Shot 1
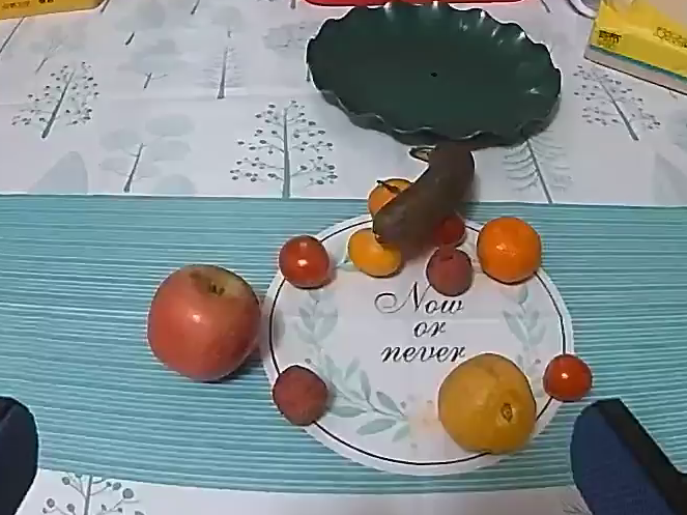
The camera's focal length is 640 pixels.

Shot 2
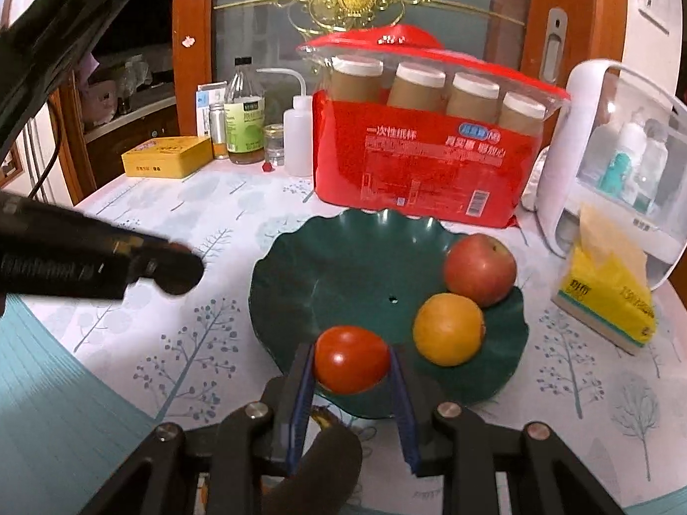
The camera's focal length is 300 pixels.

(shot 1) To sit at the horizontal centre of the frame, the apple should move right.
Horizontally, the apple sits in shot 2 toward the right.
